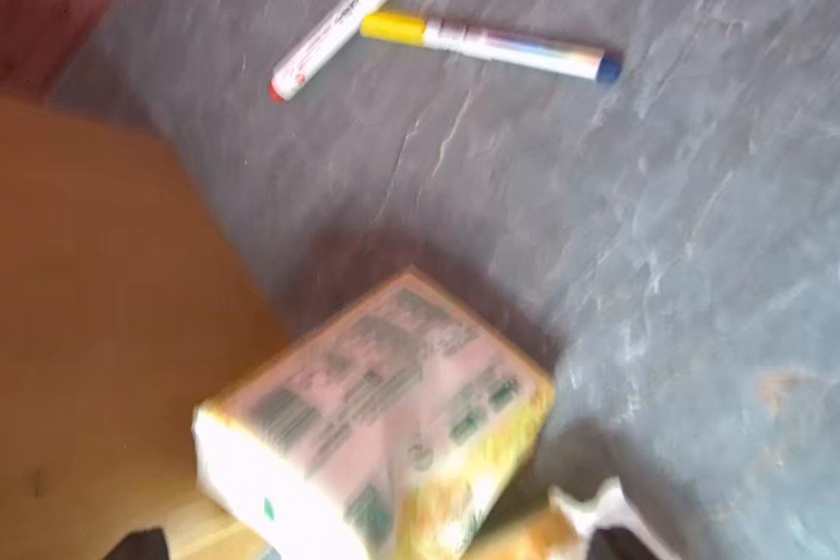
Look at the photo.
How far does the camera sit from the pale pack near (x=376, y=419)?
21.0 cm
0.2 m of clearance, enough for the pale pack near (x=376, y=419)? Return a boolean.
true
